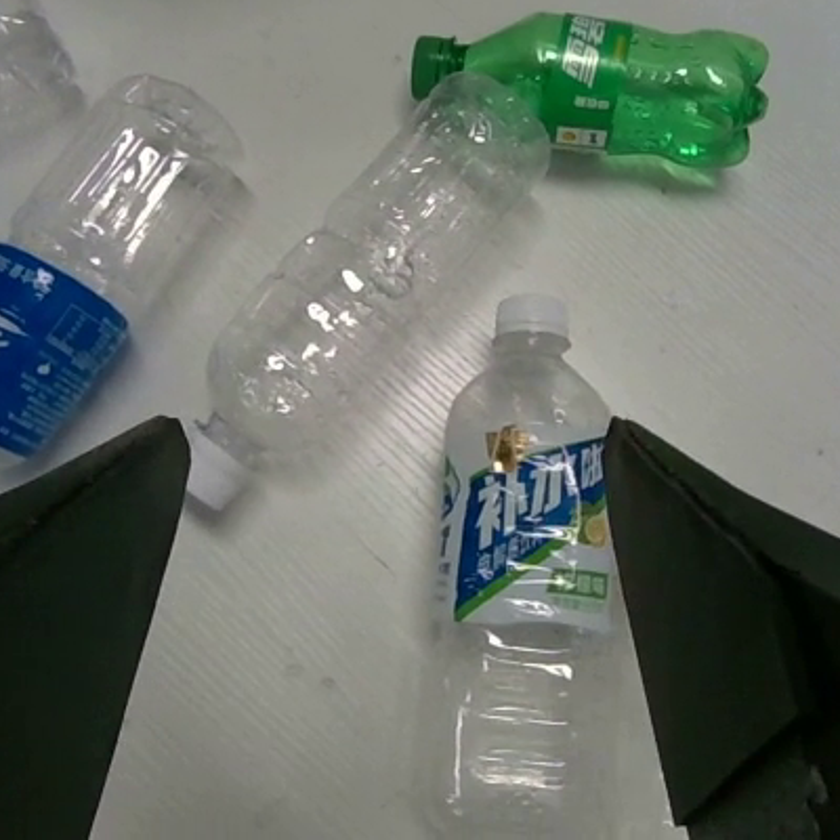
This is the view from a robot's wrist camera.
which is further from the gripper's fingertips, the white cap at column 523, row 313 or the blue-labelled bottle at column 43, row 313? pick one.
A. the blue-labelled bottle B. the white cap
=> A.
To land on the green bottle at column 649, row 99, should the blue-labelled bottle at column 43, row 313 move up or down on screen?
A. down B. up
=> B.
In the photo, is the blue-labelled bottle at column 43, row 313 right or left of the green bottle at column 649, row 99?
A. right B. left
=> B.
